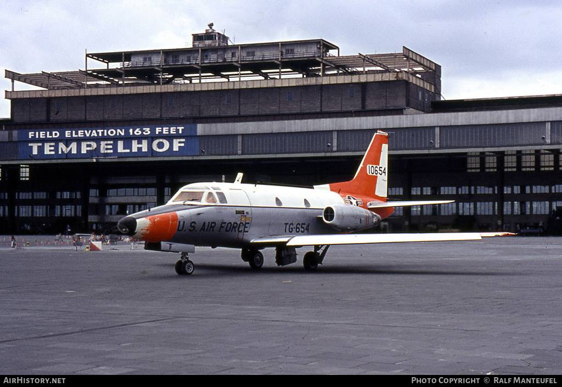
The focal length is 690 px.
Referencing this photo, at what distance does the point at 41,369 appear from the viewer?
26.5 feet

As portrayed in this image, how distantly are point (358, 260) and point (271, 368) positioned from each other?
966 inches

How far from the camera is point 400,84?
79.5 m

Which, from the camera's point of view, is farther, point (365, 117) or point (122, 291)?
point (365, 117)

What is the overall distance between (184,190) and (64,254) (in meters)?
16.6

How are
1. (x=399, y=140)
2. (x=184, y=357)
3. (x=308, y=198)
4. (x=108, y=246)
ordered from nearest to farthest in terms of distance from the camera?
(x=184, y=357), (x=308, y=198), (x=108, y=246), (x=399, y=140)

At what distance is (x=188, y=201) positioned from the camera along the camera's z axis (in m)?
24.7

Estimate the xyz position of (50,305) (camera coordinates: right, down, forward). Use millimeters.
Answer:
(-5010, 2431, 14906)

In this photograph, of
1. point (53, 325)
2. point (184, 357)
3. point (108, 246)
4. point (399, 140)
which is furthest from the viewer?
point (399, 140)

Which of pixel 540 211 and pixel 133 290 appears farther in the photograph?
pixel 540 211

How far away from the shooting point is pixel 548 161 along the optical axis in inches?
3024

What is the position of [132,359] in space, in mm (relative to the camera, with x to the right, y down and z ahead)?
(-1892, 2112, 8750)

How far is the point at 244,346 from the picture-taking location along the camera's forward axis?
9719 mm

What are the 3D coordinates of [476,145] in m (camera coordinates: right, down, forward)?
(19.02, -4.65, 66.94)

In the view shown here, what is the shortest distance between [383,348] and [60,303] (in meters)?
8.55

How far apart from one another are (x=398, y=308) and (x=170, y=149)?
6340 cm

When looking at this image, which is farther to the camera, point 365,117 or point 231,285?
point 365,117

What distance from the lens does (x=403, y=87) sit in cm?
7950

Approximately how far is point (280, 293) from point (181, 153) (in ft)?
195

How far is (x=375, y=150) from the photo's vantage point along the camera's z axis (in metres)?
34.6

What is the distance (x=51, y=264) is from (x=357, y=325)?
68.7ft

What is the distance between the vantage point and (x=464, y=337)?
10.4m

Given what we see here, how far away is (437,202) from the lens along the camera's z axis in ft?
107
